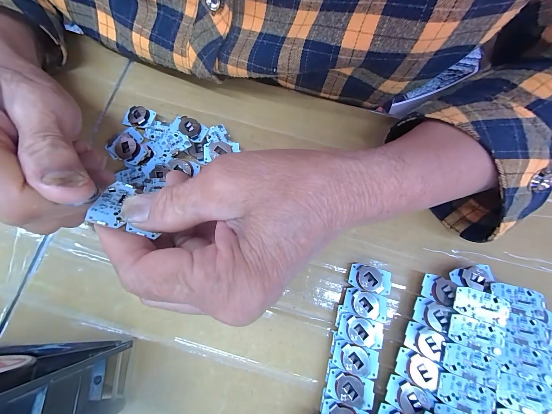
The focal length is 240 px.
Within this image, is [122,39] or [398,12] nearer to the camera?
[398,12]

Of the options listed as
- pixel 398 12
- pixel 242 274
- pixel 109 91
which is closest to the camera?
pixel 242 274

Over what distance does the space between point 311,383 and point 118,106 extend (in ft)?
0.897

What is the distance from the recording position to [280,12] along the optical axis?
16.1cm

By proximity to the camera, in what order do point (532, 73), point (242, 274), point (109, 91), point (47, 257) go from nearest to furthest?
point (242, 274) → point (532, 73) → point (47, 257) → point (109, 91)

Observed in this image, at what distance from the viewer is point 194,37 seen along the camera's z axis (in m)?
0.176

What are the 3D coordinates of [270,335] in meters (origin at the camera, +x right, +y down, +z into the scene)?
(-0.004, 0.095, 0.173)

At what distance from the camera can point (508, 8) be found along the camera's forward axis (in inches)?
4.72

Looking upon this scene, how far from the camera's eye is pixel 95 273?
0.180m

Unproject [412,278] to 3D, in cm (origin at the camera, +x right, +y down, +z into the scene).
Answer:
(10.5, 5.5, 18.3)

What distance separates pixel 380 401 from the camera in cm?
15.4

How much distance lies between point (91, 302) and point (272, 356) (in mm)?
141

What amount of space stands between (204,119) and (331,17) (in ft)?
0.400

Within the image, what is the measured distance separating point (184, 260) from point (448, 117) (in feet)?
0.534

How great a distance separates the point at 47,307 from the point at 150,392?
9.9 centimetres

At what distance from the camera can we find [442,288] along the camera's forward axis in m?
0.167

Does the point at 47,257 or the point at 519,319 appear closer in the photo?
the point at 519,319

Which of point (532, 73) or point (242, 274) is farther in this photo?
point (532, 73)

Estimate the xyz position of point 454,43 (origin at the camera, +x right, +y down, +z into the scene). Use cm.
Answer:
(10.3, -9.4, 13.7)

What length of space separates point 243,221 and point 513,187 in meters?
0.153

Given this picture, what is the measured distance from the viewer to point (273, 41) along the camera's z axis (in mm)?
165

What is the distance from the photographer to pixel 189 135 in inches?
7.73

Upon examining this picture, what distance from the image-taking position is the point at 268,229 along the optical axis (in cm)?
9.2
